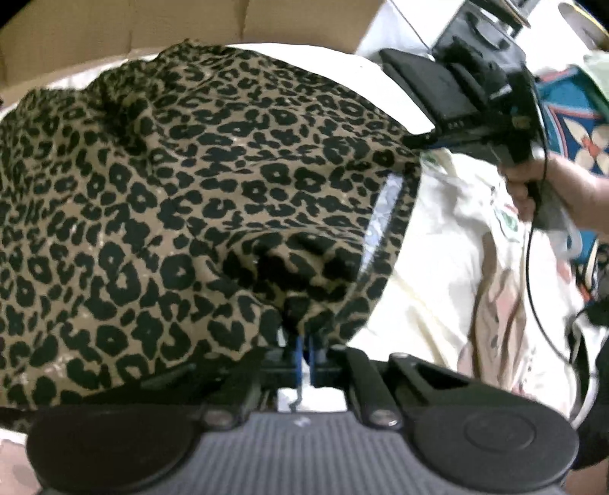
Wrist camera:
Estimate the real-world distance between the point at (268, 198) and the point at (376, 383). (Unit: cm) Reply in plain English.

The distance from the point at (268, 198) to the point at (376, 383) is 19.1 cm.

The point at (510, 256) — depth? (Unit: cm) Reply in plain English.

The depth of the point at (510, 256) is 31.6 cm.

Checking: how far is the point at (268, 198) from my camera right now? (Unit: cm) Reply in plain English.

The distance from the camera to the point at (268, 198) is 23.4 cm.

